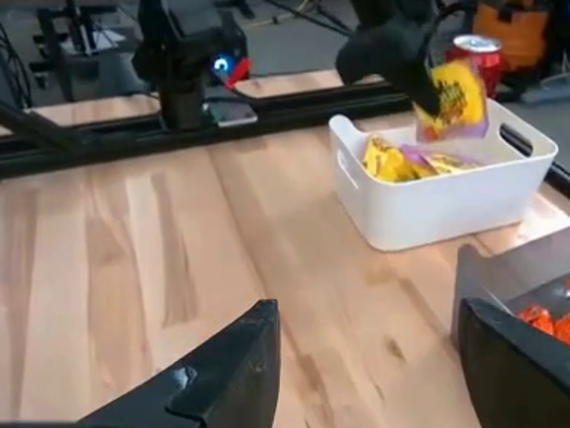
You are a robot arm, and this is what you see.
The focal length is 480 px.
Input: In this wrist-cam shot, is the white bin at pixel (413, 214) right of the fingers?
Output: yes
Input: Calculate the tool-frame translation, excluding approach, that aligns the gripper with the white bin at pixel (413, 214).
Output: 5.7 cm to the right / 7.0 cm down
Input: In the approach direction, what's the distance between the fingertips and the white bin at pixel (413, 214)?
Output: 31.1 cm
